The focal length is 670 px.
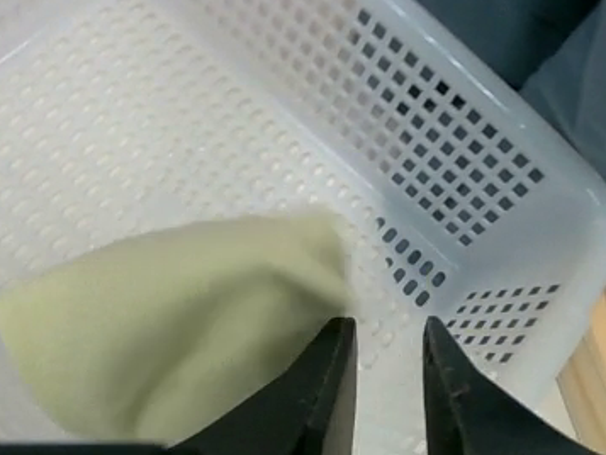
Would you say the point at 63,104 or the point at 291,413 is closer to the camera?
the point at 291,413

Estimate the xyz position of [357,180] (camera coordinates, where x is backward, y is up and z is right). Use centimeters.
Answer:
(-38.9, 2.7, 3.2)

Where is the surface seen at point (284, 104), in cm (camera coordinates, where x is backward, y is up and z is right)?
(-39.6, 7.2, -1.0)

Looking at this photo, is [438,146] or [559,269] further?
[438,146]

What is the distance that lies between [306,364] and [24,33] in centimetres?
33.5

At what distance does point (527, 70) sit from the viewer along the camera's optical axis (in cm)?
30.3

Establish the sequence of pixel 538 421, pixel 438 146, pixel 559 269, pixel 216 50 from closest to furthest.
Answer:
pixel 538 421
pixel 559 269
pixel 438 146
pixel 216 50

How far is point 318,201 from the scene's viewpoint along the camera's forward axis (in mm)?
381

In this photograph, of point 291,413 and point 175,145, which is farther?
point 175,145

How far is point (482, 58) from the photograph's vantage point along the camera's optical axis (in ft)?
1.006

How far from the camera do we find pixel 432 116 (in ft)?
1.091

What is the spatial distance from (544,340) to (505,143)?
101 mm

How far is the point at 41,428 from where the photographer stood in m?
0.302

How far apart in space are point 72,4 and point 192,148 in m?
0.109

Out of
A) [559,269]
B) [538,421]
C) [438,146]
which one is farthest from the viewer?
[438,146]

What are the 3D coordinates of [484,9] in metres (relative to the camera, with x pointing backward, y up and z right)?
(-0.294, 0.098, 0.082)

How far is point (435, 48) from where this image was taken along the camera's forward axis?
0.305 m

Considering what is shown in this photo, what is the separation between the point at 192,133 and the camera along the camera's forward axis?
1.259 feet

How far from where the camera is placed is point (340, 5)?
0.323 m

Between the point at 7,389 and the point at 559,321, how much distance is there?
0.802 ft

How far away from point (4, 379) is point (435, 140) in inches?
9.23

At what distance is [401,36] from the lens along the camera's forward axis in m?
0.312

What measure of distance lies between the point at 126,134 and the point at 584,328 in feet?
0.847
